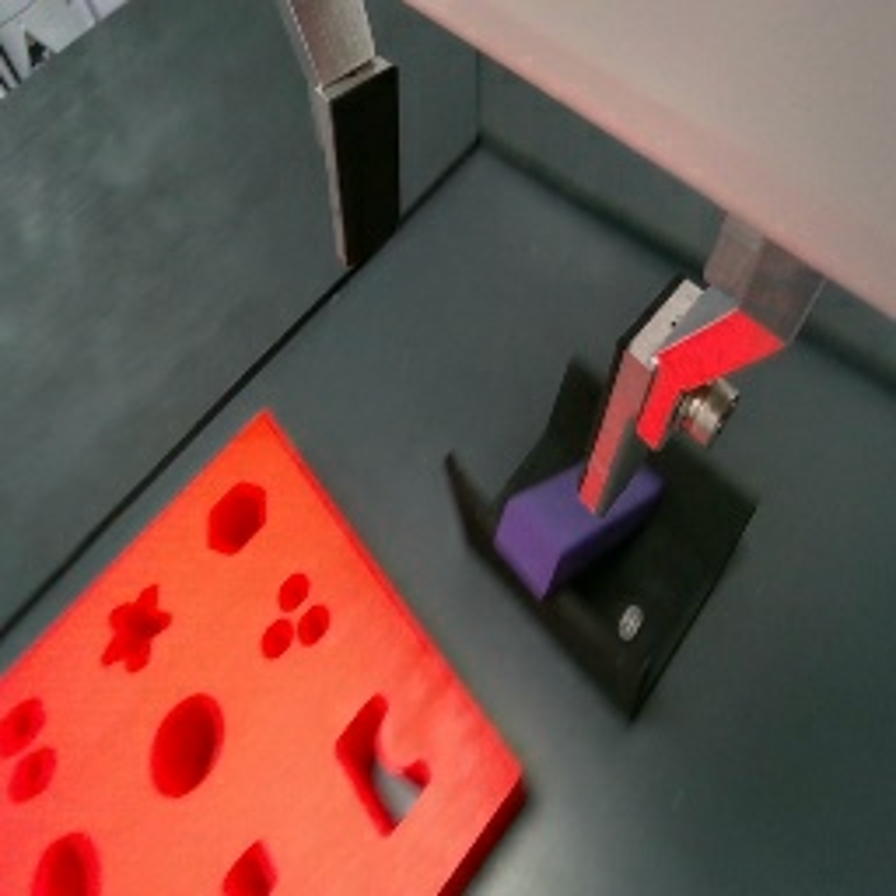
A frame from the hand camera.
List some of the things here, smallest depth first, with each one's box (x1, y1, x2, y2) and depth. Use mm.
- purple block: [494, 466, 662, 598], 246 mm
- red shape sorting board: [0, 416, 522, 896], 275 mm
- black plastic holder: [444, 360, 756, 718], 292 mm

